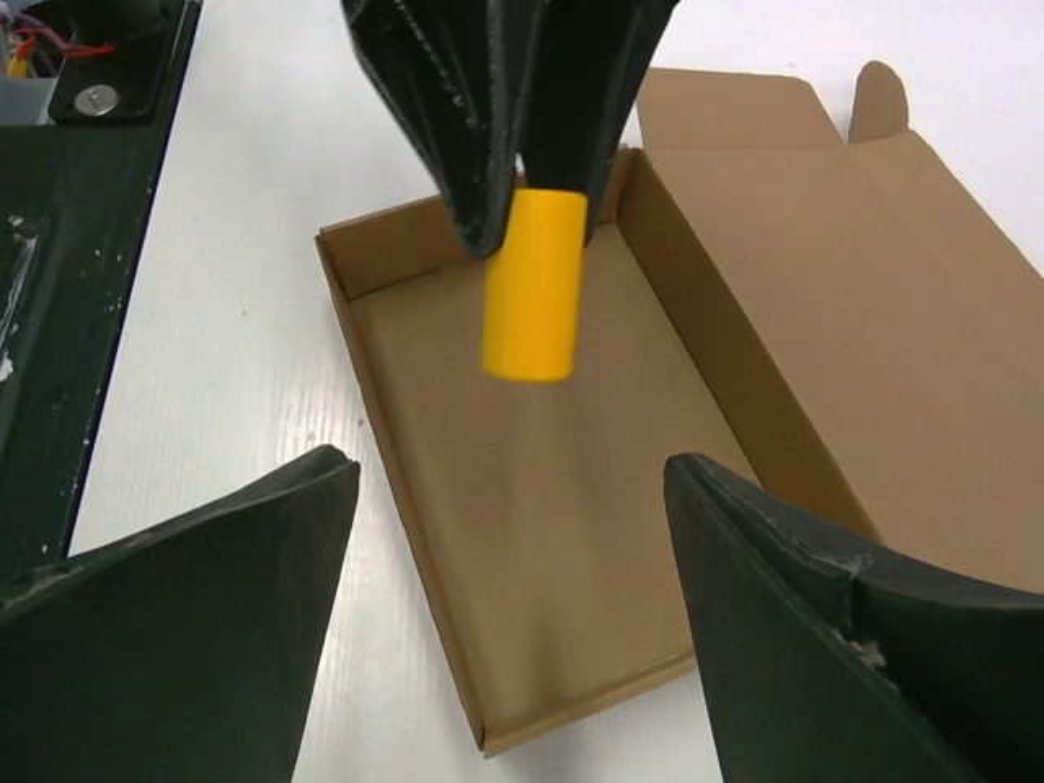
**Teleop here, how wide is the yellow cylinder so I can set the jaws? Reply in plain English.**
Probably around 2.8 centimeters.

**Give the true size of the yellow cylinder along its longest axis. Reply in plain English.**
I'd guess 5.5 centimeters.

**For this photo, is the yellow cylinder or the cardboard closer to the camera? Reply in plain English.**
That would be the yellow cylinder.

